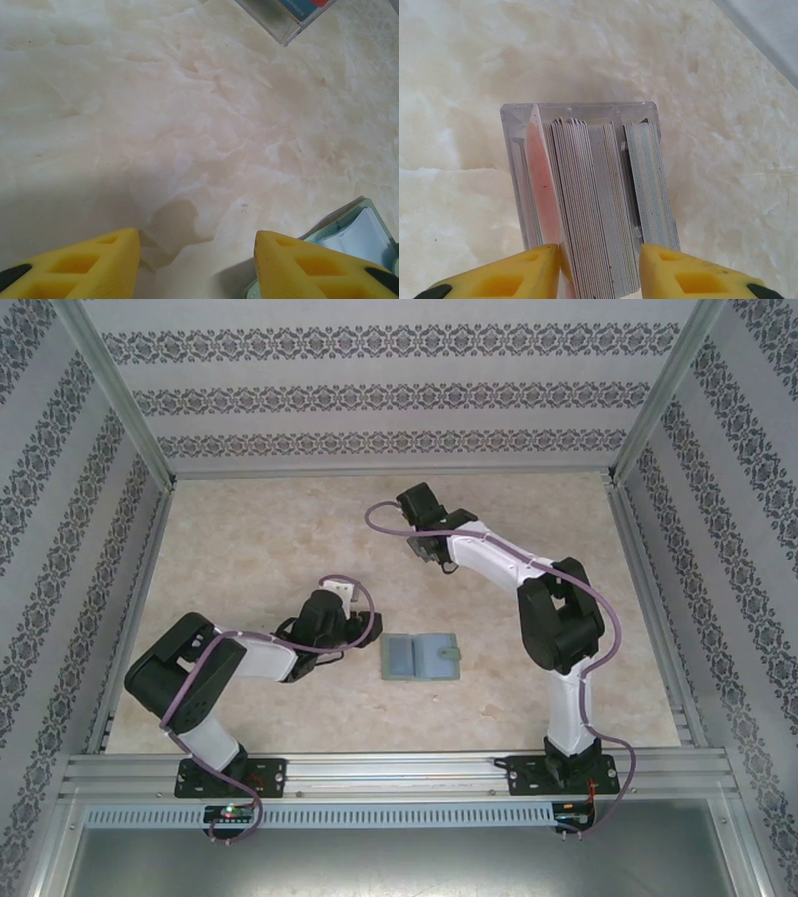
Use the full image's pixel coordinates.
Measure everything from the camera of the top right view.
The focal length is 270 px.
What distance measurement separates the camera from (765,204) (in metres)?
0.289

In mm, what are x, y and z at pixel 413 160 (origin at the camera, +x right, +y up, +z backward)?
(-106, -6, -151)

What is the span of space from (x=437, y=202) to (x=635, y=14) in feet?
0.695

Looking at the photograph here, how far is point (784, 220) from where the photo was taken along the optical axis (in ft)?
0.989

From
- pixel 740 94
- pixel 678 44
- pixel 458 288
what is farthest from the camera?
pixel 740 94

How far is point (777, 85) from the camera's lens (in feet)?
1.055

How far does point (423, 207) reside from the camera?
15.0 centimetres

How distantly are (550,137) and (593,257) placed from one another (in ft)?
0.162

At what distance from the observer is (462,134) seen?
163mm

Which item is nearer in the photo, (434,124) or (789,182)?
(434,124)

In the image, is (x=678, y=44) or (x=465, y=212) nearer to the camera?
(x=465, y=212)

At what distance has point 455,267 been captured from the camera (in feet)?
0.506

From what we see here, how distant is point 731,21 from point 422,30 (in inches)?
11.54

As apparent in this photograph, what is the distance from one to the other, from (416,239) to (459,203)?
2.9 centimetres

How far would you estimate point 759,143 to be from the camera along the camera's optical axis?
295 millimetres

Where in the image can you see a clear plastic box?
(514, 147)

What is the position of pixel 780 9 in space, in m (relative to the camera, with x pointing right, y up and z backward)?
(0.207, 0.159, -0.302)

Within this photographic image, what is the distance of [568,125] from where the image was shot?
0.106 metres
